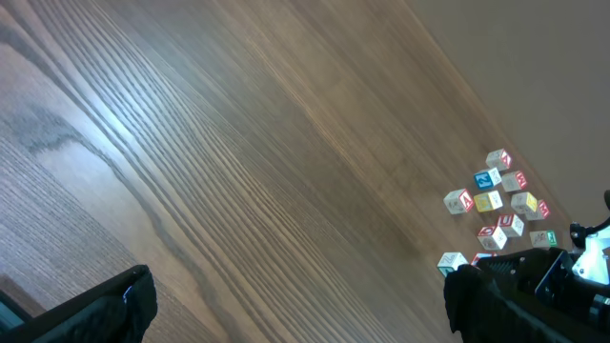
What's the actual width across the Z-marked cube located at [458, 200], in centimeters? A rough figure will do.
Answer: Approximately 4 cm.
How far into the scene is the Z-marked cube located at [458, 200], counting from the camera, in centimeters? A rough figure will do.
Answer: Close to 50 cm.
